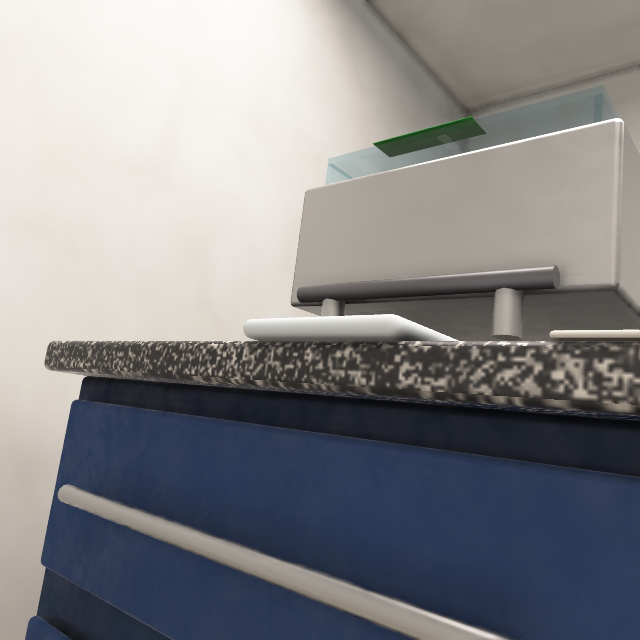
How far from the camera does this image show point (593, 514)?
1.278ft

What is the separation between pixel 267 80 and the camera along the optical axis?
6.802 feet

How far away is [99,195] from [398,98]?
68.48 inches

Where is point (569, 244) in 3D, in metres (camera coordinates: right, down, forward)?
(0.305, -0.092, 0.689)

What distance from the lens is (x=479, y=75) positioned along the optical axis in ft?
9.86

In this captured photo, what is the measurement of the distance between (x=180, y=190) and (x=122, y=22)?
0.49m

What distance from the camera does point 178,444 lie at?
2.274 feet

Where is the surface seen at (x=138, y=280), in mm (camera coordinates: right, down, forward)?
(-531, -115, 1644)

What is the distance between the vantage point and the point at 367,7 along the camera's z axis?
8.474 feet

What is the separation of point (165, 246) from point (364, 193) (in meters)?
0.97

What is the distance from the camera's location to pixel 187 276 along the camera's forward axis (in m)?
1.78

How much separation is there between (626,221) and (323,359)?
42.4 centimetres

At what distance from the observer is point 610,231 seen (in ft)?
2.17

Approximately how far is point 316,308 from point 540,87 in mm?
2699

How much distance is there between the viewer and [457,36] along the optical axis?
2.73 m

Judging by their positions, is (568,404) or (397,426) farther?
(397,426)

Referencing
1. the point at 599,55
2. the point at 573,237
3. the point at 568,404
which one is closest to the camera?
the point at 568,404

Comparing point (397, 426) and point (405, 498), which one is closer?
point (405, 498)

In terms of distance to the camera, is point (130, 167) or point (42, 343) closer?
point (42, 343)

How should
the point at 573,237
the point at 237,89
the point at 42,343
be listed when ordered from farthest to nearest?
the point at 237,89 > the point at 42,343 > the point at 573,237

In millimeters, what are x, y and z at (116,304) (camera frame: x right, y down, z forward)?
(-575, -44, 1589)

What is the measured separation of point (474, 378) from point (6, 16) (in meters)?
1.52

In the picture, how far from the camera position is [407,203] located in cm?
85.9
